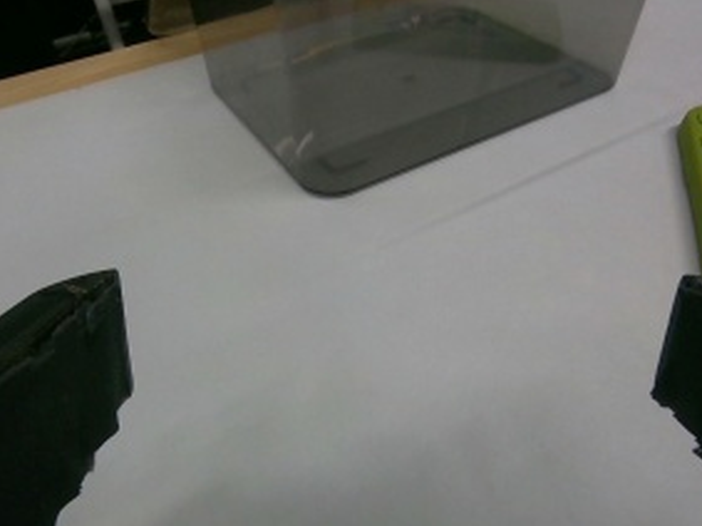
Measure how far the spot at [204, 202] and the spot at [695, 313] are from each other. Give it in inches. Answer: 9.3 inches.
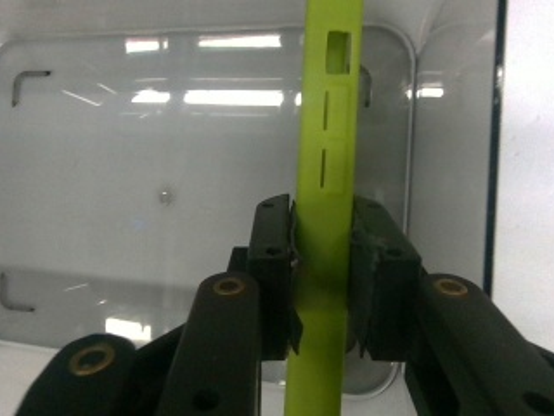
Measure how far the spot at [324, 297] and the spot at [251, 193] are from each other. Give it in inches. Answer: 3.7 inches.
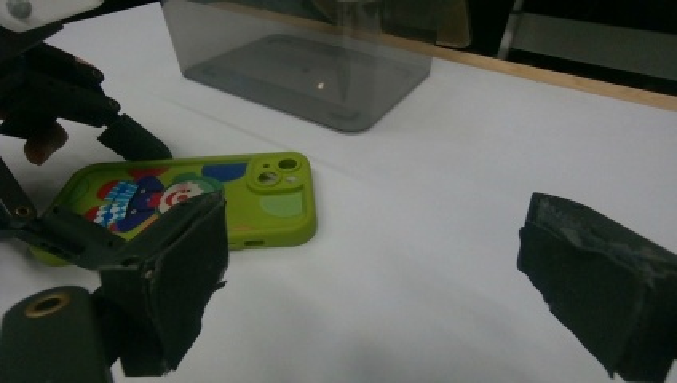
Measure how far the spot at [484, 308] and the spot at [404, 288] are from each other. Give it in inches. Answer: 1.5 inches.
